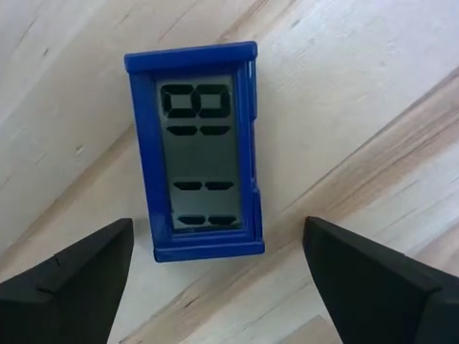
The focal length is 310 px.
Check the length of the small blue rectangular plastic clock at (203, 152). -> Roughly 0.060 m.
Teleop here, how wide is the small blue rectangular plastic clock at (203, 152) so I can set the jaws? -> Approximately 0.032 m.
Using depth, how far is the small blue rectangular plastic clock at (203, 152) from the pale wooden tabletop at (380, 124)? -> roughly 0.057 m
